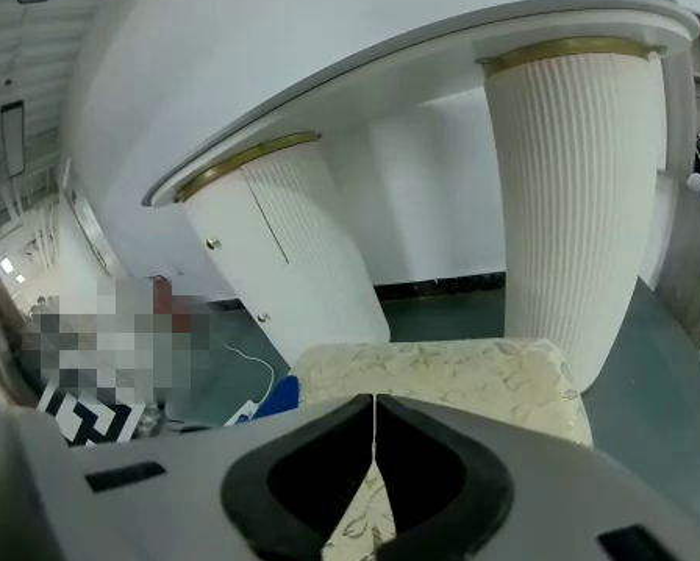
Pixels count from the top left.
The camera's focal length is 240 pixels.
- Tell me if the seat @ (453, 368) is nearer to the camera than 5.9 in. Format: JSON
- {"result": false}
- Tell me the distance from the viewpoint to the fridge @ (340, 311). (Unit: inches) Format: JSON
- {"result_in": null}
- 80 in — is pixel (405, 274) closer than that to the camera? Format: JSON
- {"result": true}
